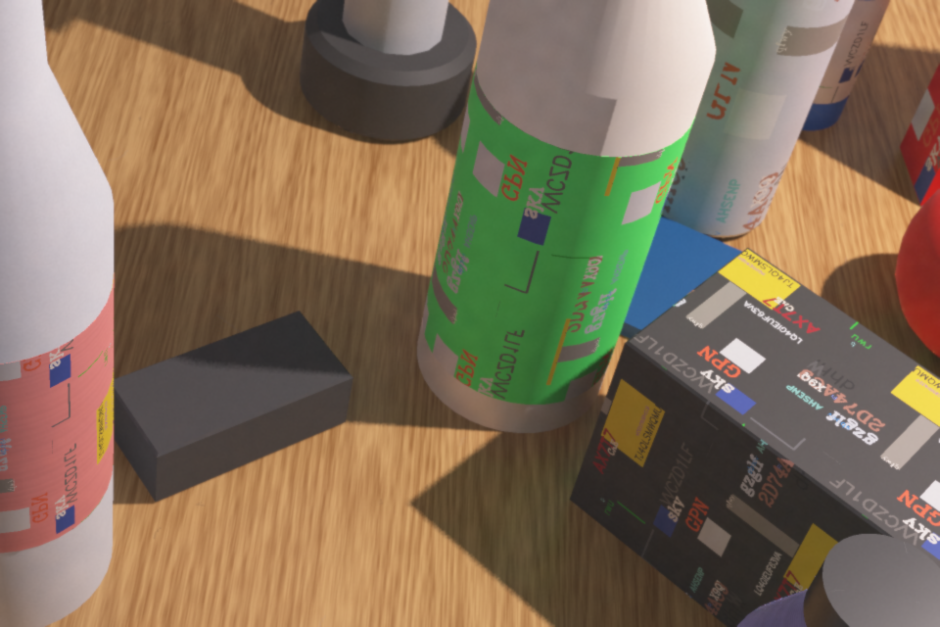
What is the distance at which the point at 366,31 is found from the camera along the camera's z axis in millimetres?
592

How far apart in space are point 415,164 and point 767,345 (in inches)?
7.89

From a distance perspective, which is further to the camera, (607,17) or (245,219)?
(245,219)

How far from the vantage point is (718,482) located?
44.7 cm

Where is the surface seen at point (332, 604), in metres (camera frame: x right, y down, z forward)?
(-0.041, 0.088, 0.458)

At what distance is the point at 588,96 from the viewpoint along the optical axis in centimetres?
41.6

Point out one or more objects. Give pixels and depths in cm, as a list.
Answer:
- box (228, 404): 47.4 cm

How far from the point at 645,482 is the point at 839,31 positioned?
18.8 cm

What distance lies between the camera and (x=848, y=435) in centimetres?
43.5

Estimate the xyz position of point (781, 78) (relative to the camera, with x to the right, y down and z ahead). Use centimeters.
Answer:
(11.2, -8.4, 54.6)

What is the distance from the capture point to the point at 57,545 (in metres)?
0.413

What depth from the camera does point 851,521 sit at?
0.418m

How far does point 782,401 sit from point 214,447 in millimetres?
173

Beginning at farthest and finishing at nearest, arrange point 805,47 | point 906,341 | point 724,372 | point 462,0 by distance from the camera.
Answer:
point 462,0 → point 906,341 → point 805,47 → point 724,372

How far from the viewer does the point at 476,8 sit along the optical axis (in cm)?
69.0

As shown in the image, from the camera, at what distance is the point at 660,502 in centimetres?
46.9

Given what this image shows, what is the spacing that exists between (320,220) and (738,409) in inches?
8.00

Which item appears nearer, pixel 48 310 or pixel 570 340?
pixel 48 310
